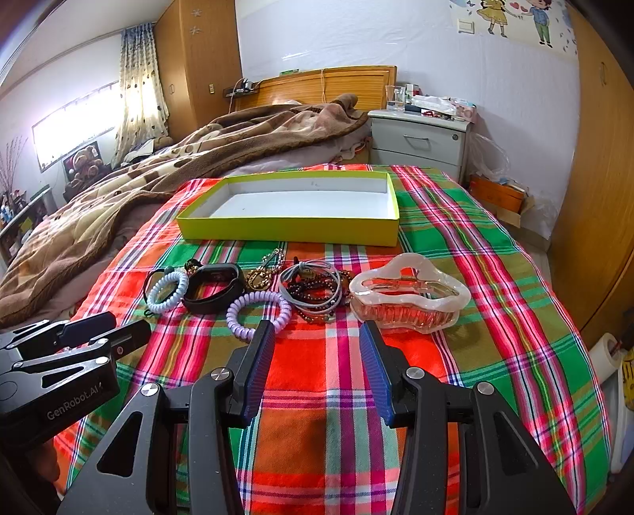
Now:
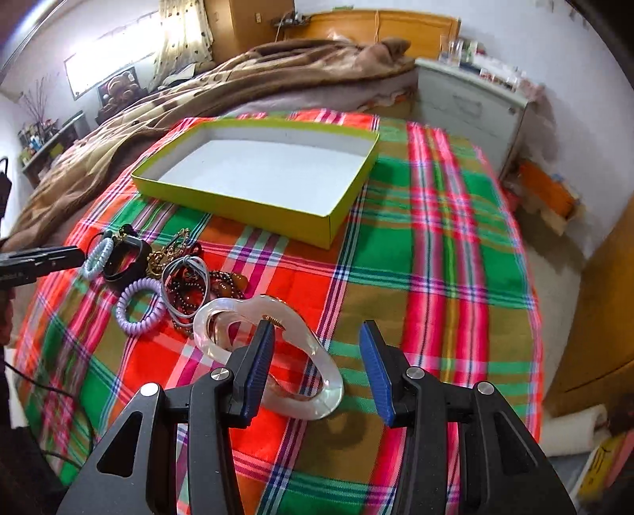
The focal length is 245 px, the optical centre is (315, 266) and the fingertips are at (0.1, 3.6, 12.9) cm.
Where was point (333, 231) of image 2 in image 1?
[397, 233]
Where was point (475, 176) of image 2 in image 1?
[453, 191]
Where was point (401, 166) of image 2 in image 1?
[403, 195]
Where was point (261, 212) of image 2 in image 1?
[345, 227]
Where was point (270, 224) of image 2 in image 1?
[344, 239]
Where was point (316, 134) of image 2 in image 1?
[339, 179]
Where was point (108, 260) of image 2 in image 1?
[187, 289]
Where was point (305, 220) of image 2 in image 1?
[382, 225]
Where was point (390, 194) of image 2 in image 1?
[408, 212]
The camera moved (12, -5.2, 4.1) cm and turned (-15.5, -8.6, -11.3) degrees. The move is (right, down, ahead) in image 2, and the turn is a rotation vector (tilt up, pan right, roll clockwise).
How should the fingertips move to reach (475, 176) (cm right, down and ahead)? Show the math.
Match in image 1: (453, 191)
Lens distortion: too large to triangulate
Depth by eye ≈ 23.0 cm
Right of the camera ≈ 19.0 cm
Down from the camera ≈ -10.6 cm
From the fingertips = (right, down, depth) - fingertips = (19.0, -10.6, 23.0) - (0.1, 3.6, 12.9) = (18.9, -14.2, 10.1) cm
Is that point where the fingertips would close? no
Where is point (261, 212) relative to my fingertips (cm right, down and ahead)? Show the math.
Match in image 1: (345, 227)
Lens distortion: small
With the camera's turn undone = (345, 227) rotated by (15.5, 8.6, 11.3) degrees = (403, 163)
Parallax in x = 403 - 261 = 142 px
Pixels from centre = 403 - 315 = 88 px
Depth = (focal length * move right - pixels from centre * move ahead) / parallax = (245 * 12 - 88 * 4.1) / 142 = (2940 - 360.8) / 142 = 2579.2 / 142 = 18.2 cm
Right of the camera = (x - centre x) * depth / focal length = (261 - 315) * 18.2 / 245 = -4.0 cm
Down from the camera = (y - centre y) * depth / focal length = (212 - 266) * 18.2 / 245 = -4.0 cm
From the fingertips = (right, down, depth) - fingertips = (-4.0, -4.0, 18.2) - (0.1, 3.6, 12.9) = (-4.1, -7.6, 5.3) cm
Is that point where the fingertips would close? no
